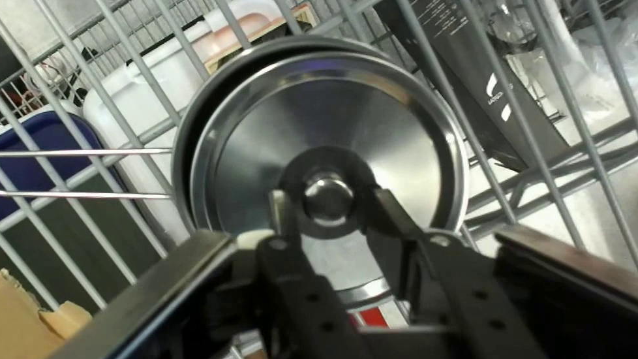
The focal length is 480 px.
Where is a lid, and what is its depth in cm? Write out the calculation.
Location: (332, 125)
Opposite edges: (220, 105), (454, 229)
Apparent size = sqrt((454 - 220)^2 + (229 - 105)^2) = 265 px
True size ≈ 10.4 cm
Distance from the camera = focal length * true size / apparent size = 480 * 10.4 / 265 = 18.8 cm
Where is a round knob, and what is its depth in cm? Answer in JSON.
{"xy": [329, 194], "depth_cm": 17.0}
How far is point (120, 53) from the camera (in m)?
0.90
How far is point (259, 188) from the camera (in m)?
0.19
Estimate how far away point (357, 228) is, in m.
0.16
